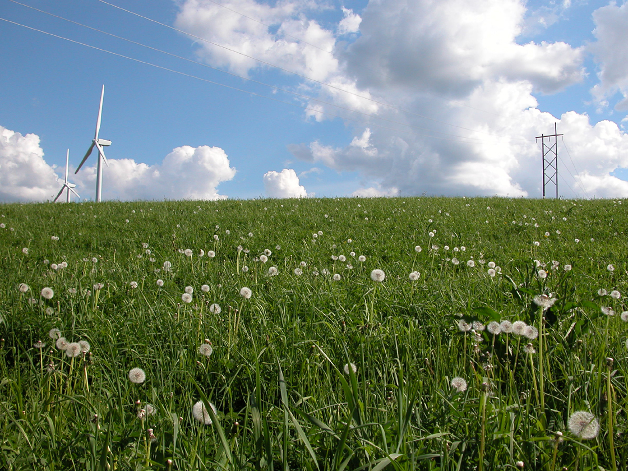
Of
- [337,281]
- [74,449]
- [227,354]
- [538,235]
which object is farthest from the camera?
[538,235]

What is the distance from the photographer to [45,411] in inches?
79.4

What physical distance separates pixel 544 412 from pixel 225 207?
37.0 feet

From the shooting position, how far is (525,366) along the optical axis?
207 centimetres

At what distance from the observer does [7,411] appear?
5.75ft

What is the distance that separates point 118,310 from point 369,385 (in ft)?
8.14

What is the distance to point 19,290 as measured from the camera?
363 cm

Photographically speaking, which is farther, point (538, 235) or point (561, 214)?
point (561, 214)

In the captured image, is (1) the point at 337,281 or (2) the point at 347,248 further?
(2) the point at 347,248

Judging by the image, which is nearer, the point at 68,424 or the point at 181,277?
the point at 68,424

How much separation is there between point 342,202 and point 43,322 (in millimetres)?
10869

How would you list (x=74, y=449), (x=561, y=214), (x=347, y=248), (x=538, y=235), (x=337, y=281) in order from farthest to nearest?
(x=561, y=214) > (x=538, y=235) > (x=347, y=248) > (x=337, y=281) > (x=74, y=449)

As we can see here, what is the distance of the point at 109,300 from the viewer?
367 cm

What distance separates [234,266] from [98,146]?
88.0ft

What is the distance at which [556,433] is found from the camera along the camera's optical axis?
4.31 feet

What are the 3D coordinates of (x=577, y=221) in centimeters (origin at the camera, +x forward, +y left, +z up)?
(985, -684, 36)

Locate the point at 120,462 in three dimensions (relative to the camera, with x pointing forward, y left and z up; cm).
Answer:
(151, 79, -93)

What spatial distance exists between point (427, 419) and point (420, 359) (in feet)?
2.45

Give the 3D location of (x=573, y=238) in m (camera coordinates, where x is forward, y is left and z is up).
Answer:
(8.05, -5.51, -0.05)

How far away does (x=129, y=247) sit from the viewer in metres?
7.08

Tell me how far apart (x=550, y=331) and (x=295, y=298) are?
77.9 inches

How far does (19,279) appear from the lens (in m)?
4.34

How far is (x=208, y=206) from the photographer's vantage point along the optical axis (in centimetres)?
1257
